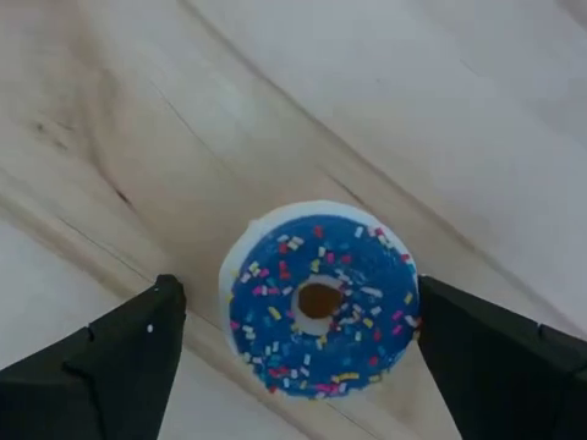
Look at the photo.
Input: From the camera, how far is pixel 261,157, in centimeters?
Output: 10.2
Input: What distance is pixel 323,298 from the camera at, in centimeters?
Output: 9.2
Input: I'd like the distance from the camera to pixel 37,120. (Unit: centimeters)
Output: 9.7
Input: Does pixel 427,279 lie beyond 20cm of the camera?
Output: No
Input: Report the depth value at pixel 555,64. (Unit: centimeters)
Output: 10.4
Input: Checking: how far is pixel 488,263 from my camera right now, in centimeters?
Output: 10.9
